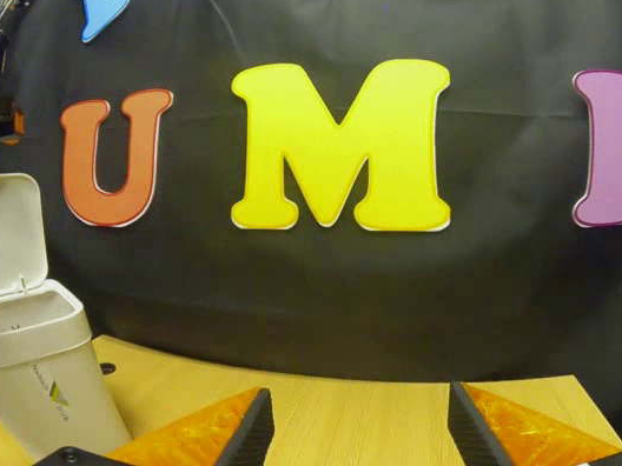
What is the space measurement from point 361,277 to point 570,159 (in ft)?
1.305

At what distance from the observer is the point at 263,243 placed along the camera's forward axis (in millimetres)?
616

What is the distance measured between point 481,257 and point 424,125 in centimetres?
24.5

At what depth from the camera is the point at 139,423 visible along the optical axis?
0.519 m

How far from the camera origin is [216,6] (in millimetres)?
590

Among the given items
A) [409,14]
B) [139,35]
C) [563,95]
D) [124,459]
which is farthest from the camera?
[139,35]

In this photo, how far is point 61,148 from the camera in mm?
671

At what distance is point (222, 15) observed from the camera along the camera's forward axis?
589mm

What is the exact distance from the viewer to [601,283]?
1.639 feet

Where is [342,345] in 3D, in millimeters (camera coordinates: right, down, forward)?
(52, 228, 645)

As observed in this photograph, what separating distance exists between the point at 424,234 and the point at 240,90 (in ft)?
1.323

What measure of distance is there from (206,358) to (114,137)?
541 mm

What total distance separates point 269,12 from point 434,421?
0.857 meters

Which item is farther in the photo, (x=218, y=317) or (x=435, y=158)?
(x=218, y=317)

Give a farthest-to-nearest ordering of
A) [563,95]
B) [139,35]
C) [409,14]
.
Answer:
1. [139,35]
2. [409,14]
3. [563,95]

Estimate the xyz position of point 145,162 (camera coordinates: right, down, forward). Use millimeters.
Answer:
(-314, -145, 650)

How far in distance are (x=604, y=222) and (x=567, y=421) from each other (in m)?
0.385

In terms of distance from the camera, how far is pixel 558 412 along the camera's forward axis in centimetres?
46.9

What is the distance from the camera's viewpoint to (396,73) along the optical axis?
1.709 ft

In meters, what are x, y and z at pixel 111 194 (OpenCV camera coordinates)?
(-0.400, -0.082, 0.673)

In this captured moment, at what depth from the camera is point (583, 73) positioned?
0.442m

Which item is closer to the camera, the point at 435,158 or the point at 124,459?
the point at 124,459

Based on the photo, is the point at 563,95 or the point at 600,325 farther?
the point at 600,325
